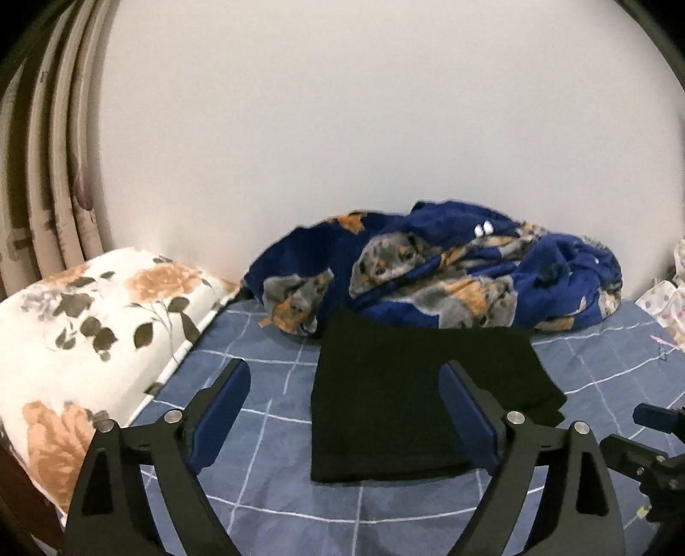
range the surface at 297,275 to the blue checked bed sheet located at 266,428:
237 mm
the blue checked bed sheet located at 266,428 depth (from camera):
271 mm
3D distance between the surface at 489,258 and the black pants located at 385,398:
294 mm
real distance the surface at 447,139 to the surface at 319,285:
386 mm
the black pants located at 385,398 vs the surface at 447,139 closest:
the black pants located at 385,398
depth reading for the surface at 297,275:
413 mm
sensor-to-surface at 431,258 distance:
368 mm
